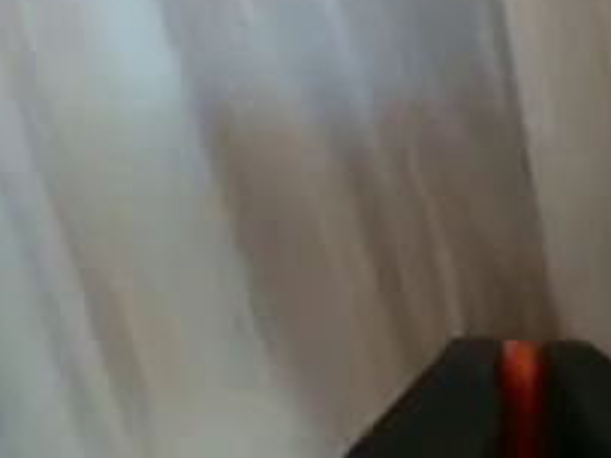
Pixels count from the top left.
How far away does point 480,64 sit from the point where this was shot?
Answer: 0.100 m
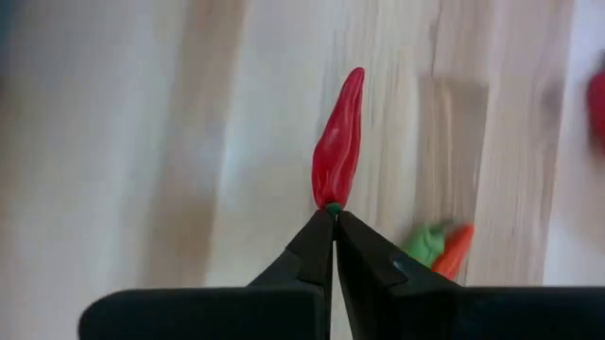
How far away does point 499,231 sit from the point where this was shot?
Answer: 0.160 m
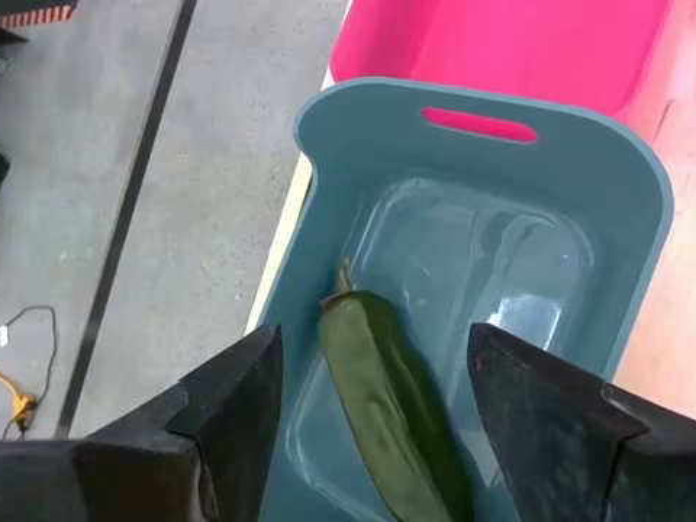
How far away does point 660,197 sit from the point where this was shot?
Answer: 0.139 m
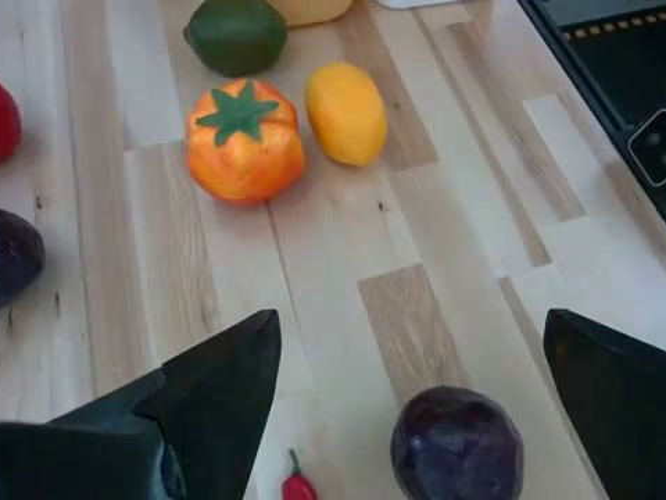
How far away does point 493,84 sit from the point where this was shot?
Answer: 0.364 m
